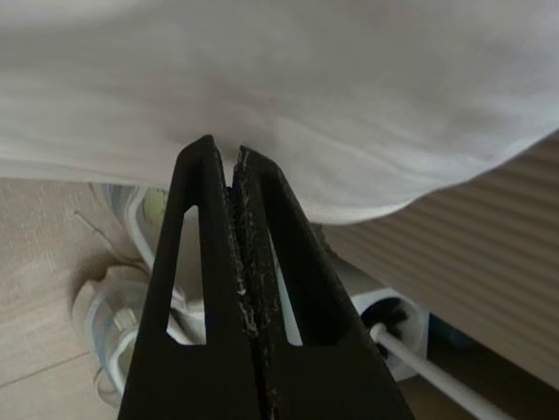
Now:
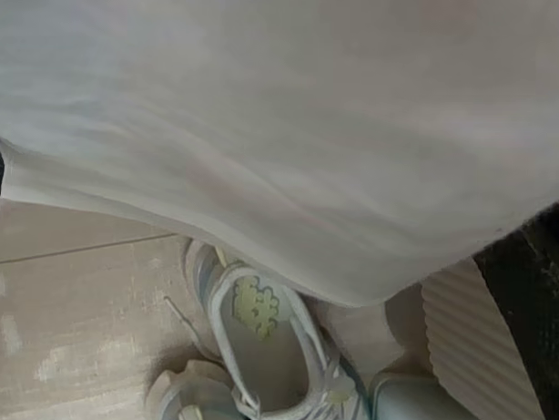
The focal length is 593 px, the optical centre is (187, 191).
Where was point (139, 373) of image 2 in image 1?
[60, 288]
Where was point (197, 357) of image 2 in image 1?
[114, 263]
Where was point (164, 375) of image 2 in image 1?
[87, 285]
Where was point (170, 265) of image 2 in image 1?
[76, 181]
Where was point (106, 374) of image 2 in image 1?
[29, 295]
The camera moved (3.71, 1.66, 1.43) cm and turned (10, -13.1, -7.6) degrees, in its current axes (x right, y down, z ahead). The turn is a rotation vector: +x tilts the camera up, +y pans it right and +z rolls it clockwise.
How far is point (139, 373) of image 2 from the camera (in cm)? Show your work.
Match in image 1: (60, 288)
Lens distortion: small
Corrected for the turn = (60, 288) rotated by (-10, 13.1, 7.6) degrees = (176, 385)
Shift in x = 176 - 139 = 37 px
Pixels from centre = 176 - 187 = -11 px
Depth = (focal length · move right - pixels from centre · move ahead) / shift = (593 · 3.71 - (-11) · 1.43) / 37 = (2200.03 - (-15.73)) / 37 = 2215.76 / 37 = 59.9 cm
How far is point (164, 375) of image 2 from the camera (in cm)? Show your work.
Match in image 1: (87, 285)
Lens distortion: small
Corrected for the turn = (87, 285) rotated by (-10, 13.1, 7.6) degrees = (203, 387)
Shift in x = 203 - 164 = 39 px
Pixels from centre = 203 - 187 = 16 px
Depth = (focal length · move right - pixels from centre · move ahead) / shift = (593 · 3.71 - 16 · 1.43) / 39 = (2200.03 - 22.88) / 39 = 2177.15 / 39 = 55.8 cm
